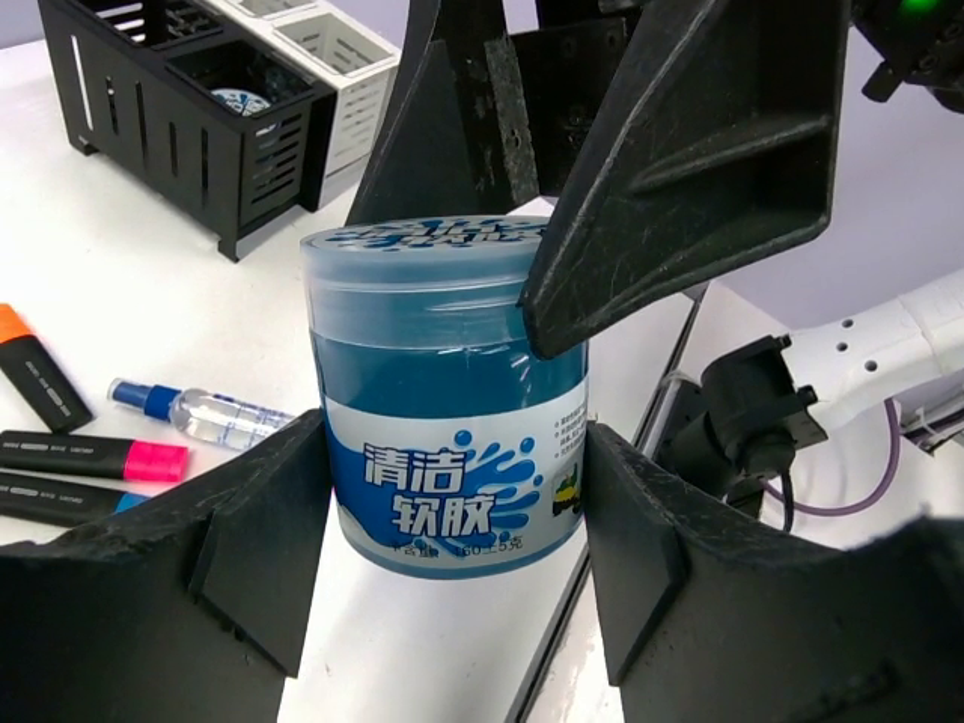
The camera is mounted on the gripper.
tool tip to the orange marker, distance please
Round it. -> 14 inches
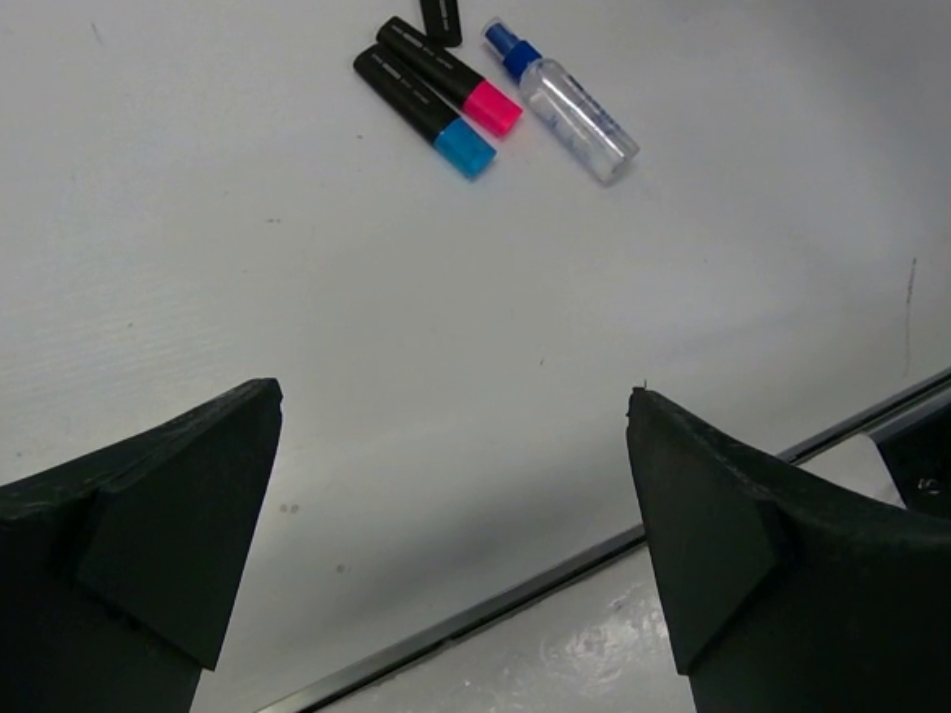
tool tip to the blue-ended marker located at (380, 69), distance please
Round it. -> 12 inches
